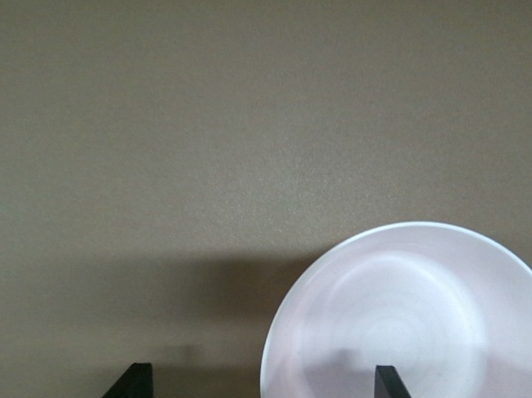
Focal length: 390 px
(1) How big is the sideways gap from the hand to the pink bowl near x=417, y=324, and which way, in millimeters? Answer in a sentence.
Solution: I need to move sideways to line up with the pink bowl near x=417, y=324, and the move is 71 mm to the right.
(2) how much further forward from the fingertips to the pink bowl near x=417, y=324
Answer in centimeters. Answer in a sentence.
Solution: The pink bowl near x=417, y=324 lies ahead of the gripper tips, along the gripper axis, by 2.3 cm.
